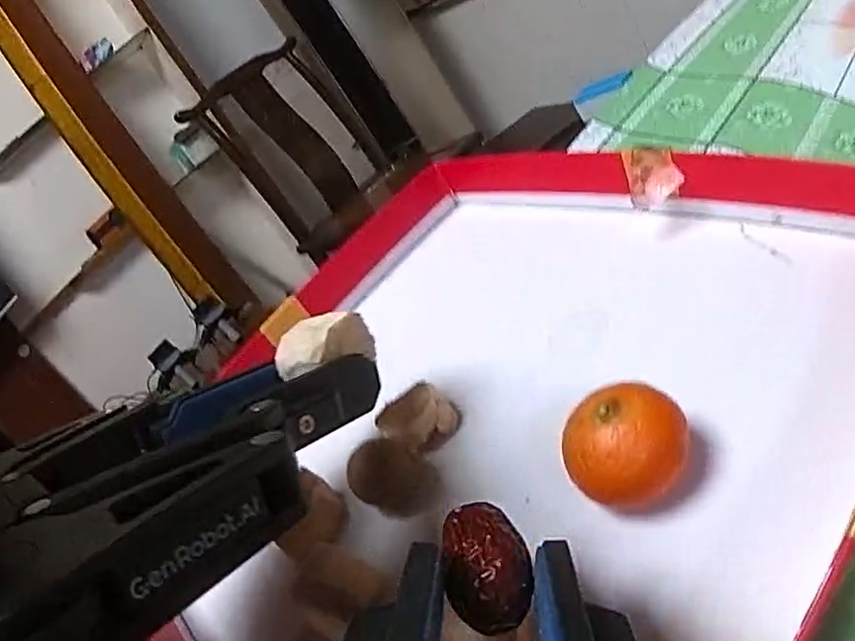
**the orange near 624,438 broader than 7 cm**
No

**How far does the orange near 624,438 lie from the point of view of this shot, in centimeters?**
About 14.1 cm

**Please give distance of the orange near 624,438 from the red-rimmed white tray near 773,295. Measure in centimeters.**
About 8.8 cm

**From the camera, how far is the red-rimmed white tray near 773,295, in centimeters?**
About 18.4 cm

